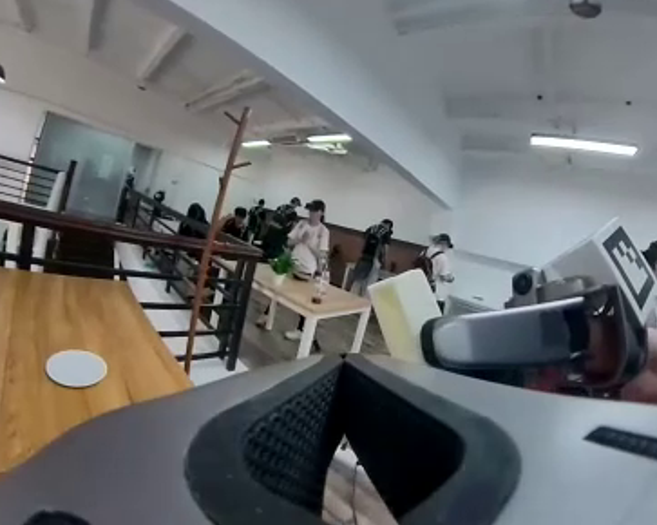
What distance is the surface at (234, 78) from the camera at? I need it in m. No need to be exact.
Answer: 3.7
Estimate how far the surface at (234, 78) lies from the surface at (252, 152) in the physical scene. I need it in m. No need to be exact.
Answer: 1.8
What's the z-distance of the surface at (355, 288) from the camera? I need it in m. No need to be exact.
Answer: 4.0
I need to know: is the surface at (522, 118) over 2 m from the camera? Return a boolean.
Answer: true
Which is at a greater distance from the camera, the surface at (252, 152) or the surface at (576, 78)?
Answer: surface at (252, 152)
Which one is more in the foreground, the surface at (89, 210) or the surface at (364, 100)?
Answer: surface at (364, 100)
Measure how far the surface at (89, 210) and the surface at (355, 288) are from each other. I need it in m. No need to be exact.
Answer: 5.5
